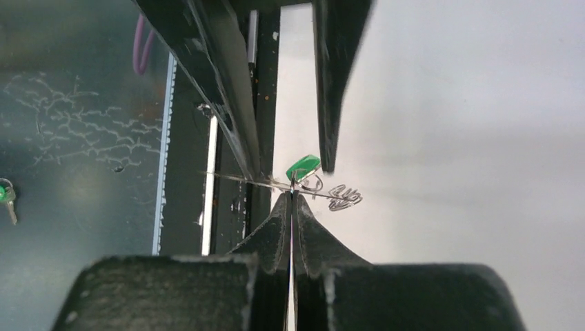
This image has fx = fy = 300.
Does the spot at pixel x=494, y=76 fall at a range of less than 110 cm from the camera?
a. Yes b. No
a
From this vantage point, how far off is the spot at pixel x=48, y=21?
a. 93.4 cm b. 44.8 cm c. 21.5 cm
b
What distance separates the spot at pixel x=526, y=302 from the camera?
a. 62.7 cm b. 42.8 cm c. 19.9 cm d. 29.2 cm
b
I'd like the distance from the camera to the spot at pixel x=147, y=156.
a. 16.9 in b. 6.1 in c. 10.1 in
a
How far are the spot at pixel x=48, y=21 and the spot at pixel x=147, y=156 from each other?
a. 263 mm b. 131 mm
a
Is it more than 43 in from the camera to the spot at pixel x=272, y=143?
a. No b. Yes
a
